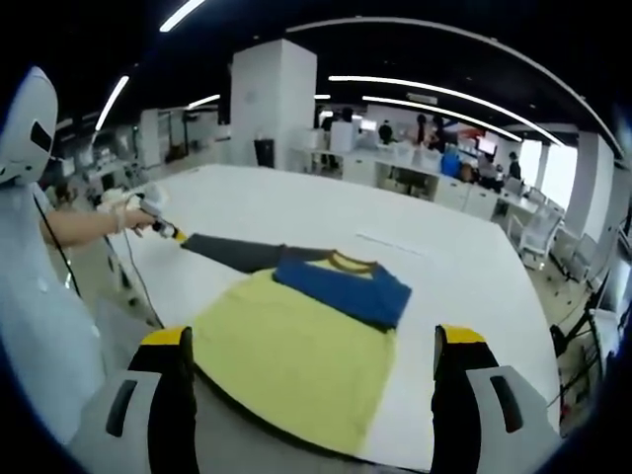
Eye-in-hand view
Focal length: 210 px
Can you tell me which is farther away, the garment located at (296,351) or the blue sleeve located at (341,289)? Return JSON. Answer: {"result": "blue sleeve"}
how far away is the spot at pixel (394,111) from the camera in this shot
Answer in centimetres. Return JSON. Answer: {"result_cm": 516.5}
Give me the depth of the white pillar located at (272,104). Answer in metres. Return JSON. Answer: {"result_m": 2.533}
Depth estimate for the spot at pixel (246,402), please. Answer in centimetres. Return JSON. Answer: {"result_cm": 22.6}
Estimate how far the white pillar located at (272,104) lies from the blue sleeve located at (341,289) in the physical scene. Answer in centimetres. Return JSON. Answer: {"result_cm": 297.8}
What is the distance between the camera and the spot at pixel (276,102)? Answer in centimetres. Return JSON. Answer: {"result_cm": 249.7}
